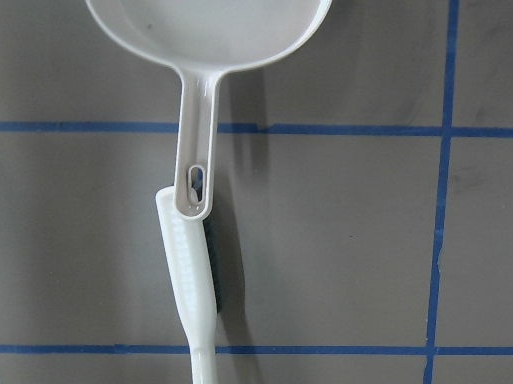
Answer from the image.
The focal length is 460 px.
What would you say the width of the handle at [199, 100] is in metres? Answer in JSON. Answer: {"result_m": 0.029}
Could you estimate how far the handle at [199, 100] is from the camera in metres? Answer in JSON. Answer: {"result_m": 0.386}
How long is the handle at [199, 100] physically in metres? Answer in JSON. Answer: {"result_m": 0.120}
